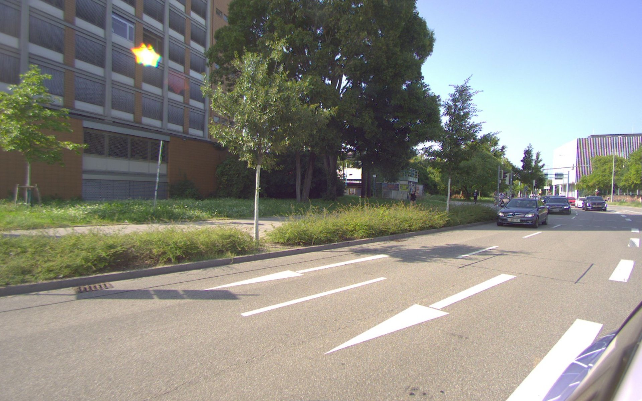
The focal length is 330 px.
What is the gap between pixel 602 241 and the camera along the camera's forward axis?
10884 mm

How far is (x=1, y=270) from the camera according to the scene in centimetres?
518

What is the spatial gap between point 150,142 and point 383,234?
18.8m

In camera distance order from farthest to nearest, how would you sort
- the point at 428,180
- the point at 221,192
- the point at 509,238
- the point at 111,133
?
the point at 428,180, the point at 221,192, the point at 111,133, the point at 509,238

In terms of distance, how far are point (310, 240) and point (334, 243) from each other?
0.73m

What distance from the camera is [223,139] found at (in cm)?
877

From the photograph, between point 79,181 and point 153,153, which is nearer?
point 79,181

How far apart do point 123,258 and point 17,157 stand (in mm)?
15058

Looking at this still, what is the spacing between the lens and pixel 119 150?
21083mm

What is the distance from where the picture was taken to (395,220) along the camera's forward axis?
493 inches

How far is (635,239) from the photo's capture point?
37.8 ft

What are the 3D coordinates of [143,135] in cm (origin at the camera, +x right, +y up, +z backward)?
(-1164, 397, -2230)

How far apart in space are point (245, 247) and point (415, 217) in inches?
302

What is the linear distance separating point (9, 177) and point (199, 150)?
12.3m

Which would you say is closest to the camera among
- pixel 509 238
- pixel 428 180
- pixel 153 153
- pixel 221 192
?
pixel 509 238

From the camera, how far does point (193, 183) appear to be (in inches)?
1012

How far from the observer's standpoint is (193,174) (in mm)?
26173

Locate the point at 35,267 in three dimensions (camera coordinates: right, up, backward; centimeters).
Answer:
(-462, -112, -546)

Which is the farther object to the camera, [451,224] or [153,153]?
[153,153]

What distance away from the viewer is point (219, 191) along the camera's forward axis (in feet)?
91.2

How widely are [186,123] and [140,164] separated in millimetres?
21170

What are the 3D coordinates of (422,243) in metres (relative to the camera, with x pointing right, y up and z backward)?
(3.25, -1.40, -10.23)
